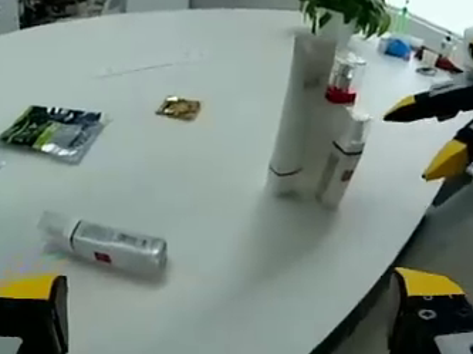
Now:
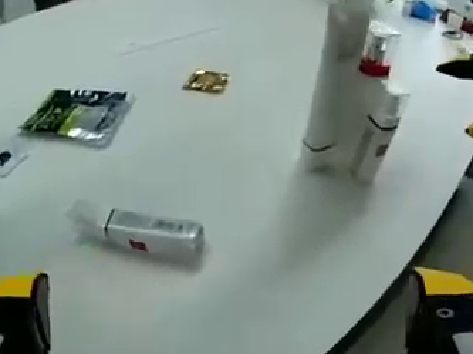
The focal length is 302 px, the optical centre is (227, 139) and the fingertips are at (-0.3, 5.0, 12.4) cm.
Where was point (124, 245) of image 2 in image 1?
[89, 256]
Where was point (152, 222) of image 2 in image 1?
[116, 235]
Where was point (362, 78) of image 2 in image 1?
[329, 106]
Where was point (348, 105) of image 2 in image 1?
[314, 132]
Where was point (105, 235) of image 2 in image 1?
[71, 245]
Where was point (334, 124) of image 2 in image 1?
[300, 149]
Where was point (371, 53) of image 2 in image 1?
[337, 81]
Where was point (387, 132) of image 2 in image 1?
[351, 158]
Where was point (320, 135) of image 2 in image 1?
[286, 160]
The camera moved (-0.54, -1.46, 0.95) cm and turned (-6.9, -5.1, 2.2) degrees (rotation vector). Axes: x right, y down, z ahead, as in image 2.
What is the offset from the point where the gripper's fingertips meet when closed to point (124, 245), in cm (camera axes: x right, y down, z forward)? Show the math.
In image 1: (89, 256)
Lens distortion: too large to triangulate
Depth ≈ 24.6 cm
Right of the camera ≈ -9.2 cm
Down from the camera ≈ 9.5 cm
Offset = (right, down, depth) - fingertips = (-9.2, 9.5, 24.6) - (-0.3, 5.0, 12.4) = (-8.9, 4.5, 12.2) cm
Is that point where the fingertips would close? no
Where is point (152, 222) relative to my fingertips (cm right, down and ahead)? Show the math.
In image 1: (116, 235)
Lens distortion: too large to triangulate
Depth ≈ 24.6 cm
Right of the camera ≈ -6.4 cm
Down from the camera ≈ 7.1 cm
Offset = (right, down, depth) - fingertips = (-6.4, 7.1, 24.6) - (-0.3, 5.0, 12.4) = (-6.1, 2.1, 12.2) cm
Is that point where the fingertips would close? no
